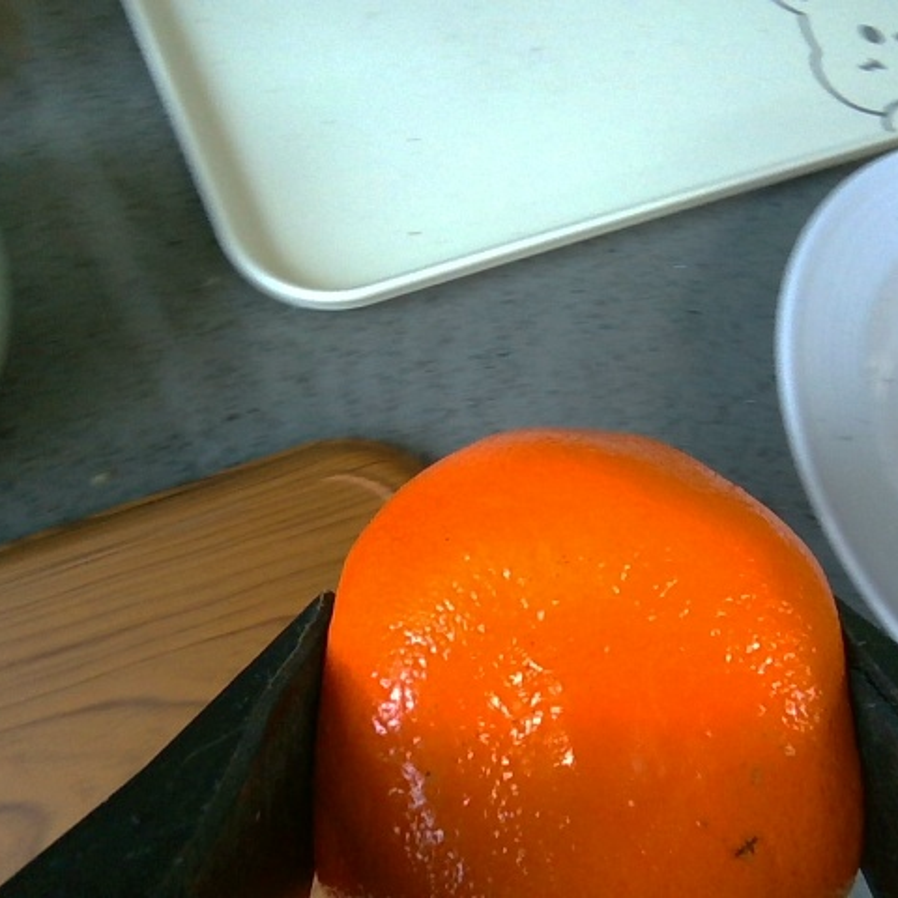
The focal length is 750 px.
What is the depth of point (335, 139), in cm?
25.8
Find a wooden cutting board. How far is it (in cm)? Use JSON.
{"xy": [64, 650], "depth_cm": 17.4}
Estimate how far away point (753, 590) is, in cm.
8.3
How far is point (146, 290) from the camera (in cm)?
22.3
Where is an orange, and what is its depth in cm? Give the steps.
Position in the image: (584, 693)
Edges: (326, 664), (842, 664)
Apparent size = 842 − 326 = 516 px
Actual size ≈ 5.8 cm
Distance from the camera = focal length × actual size / apparent size = 750 × 5.8 / 516 = 8.4 cm
